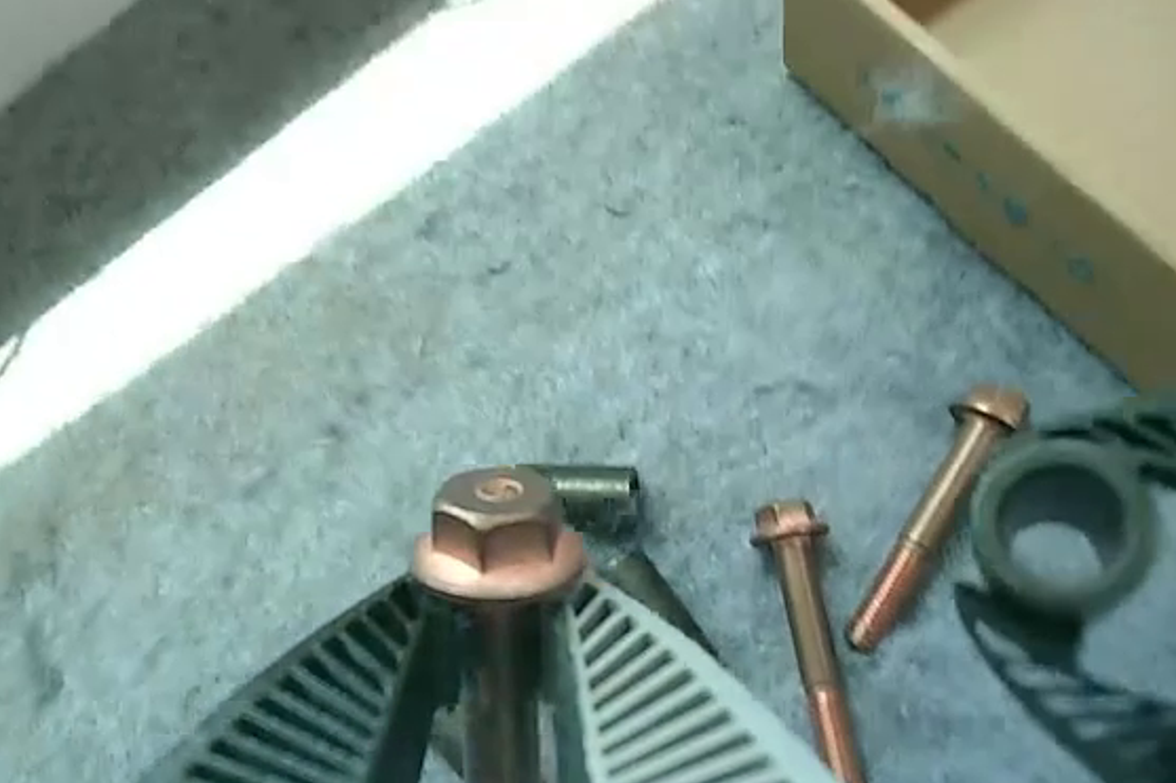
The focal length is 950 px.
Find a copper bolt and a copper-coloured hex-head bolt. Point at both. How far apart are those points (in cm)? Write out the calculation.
Copper bolt: at (790, 526), depth ≈ 24.4 cm
Copper-coloured hex-head bolt: at (995, 410), depth ≈ 24.1 cm
Offset across the image ≈ 5.9 cm
Depth offset = 24.4 - 24.1 = 0.3 cm
Straight-line distance = sqrt(offset across the image^2 + depth offset^2) = sqrt(5.9^2 + 0.3^2) = 5.9 cm
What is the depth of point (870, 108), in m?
0.270
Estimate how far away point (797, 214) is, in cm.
28.6
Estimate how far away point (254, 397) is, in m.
0.317
